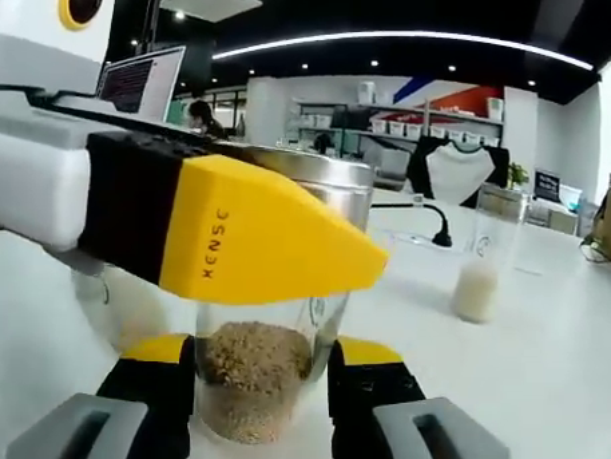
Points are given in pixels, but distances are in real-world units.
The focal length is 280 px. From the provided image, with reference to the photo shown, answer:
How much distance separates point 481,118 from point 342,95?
270.8cm

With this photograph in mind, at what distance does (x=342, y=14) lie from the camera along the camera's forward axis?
123.11 inches

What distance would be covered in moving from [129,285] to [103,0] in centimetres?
22.5

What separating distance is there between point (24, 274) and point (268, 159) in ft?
0.954

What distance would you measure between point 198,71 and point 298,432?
197.4 cm

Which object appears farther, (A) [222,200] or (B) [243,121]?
(B) [243,121]

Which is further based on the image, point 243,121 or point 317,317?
point 243,121

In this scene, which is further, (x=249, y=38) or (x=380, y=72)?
(x=380, y=72)

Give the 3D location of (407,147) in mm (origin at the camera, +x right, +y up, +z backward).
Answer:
(1831, 1391, -4638)

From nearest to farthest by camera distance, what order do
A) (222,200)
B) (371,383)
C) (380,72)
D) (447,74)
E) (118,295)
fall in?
(222,200)
(371,383)
(118,295)
(447,74)
(380,72)

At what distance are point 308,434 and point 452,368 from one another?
116mm

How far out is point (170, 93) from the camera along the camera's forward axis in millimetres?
544

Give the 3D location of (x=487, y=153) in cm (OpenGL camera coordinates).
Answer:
(75.2, 28.6, -94.9)

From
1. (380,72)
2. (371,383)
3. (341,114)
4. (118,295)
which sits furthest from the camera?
(380,72)

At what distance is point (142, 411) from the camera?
0.165 feet

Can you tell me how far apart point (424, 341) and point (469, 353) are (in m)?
0.042

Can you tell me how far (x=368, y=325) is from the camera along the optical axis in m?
0.218

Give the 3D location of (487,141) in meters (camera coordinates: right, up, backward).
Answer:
(3.124, 1.379, -3.886)

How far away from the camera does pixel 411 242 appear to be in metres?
0.445

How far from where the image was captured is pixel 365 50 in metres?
4.428

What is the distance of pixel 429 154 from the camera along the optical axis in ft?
3.704

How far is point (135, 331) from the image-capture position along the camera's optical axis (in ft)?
0.535

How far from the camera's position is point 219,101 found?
5124mm
